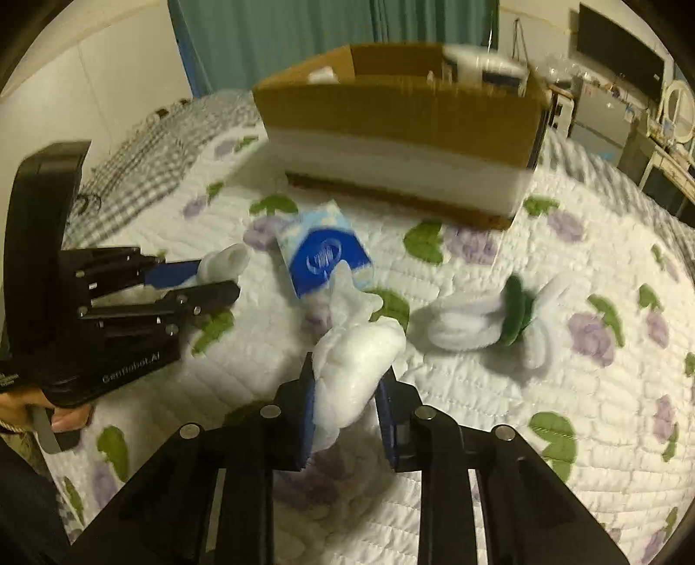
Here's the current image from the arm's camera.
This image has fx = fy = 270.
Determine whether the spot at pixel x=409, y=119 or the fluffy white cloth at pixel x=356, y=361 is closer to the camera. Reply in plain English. Of the spot at pixel x=409, y=119 and the fluffy white cloth at pixel x=356, y=361, the camera is closer to the fluffy white cloth at pixel x=356, y=361.
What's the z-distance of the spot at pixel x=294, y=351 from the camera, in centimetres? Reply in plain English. The camera is separated from the spot at pixel x=294, y=351 by 15.4 centimetres.
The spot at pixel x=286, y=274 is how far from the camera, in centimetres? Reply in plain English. The spot at pixel x=286, y=274 sits 19.8 centimetres from the camera.
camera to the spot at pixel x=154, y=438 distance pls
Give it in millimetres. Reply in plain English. The spot at pixel x=154, y=438 has a depth from the camera of 123 millimetres.
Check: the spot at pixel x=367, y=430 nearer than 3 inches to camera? nope
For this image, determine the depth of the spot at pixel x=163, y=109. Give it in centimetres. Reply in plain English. The range from the camera to the spot at pixel x=163, y=109 is 56.2 centimetres.
